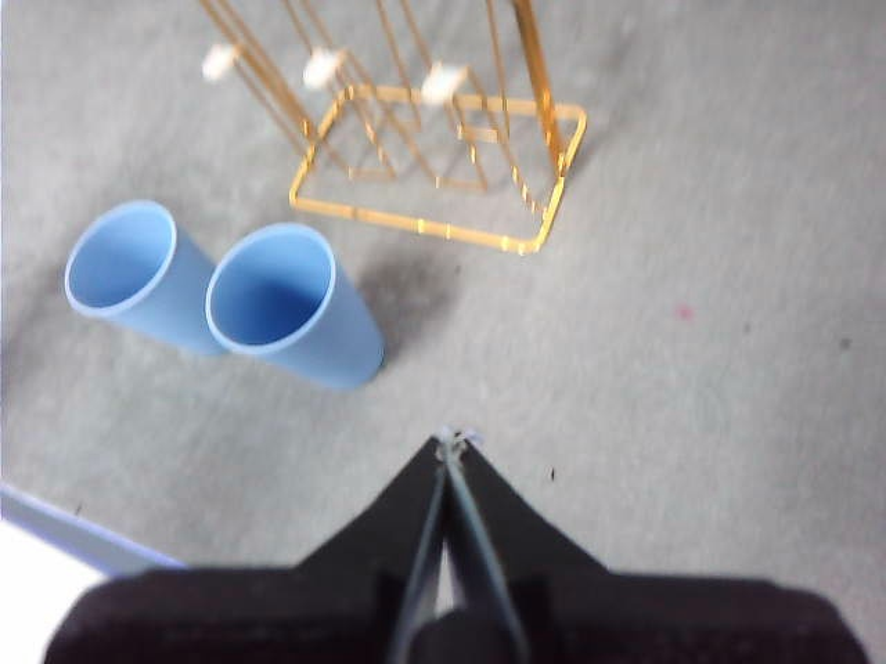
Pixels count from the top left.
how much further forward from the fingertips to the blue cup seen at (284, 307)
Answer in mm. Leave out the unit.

288

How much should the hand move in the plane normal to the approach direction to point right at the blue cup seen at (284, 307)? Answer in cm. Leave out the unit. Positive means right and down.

-11.5, 6.8

